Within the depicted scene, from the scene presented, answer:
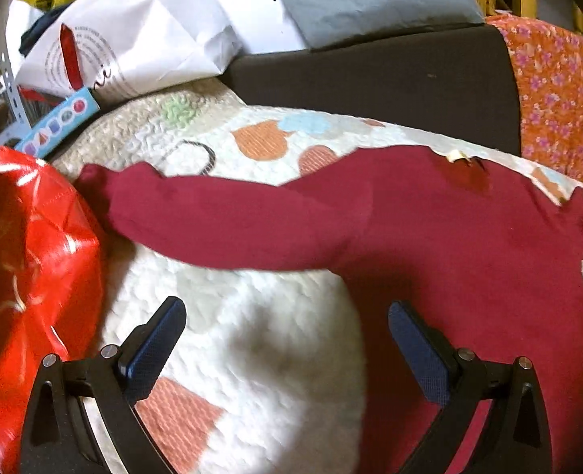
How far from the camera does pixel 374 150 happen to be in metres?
0.30

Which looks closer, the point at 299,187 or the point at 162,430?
the point at 162,430

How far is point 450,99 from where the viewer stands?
330 mm

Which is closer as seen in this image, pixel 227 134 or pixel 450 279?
pixel 450 279

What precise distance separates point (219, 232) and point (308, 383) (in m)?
0.15

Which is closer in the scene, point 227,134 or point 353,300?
point 353,300

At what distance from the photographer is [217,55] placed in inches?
14.48

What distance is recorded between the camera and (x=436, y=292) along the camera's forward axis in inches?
7.21

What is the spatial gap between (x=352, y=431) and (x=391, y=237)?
6.48 inches

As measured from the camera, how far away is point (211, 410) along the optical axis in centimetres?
14.6

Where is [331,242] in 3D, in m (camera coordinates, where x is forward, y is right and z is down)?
(0.212, 0.035, 0.005)

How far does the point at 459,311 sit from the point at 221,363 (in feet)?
0.67

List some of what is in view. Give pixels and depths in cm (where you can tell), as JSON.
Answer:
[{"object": "dark cushion", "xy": [370, 84], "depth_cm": 36.8}, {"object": "white paper bag", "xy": [137, 44]}, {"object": "cream quilted mat", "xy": [273, 333], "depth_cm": 18.8}, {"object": "shiny red bag", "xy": [33, 273]}]

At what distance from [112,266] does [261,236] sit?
16.8cm

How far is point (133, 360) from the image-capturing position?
0.06 meters

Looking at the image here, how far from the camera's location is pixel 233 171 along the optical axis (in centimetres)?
30.1

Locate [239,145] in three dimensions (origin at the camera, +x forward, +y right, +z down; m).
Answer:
(0.333, -0.074, -0.131)

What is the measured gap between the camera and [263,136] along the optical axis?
344mm
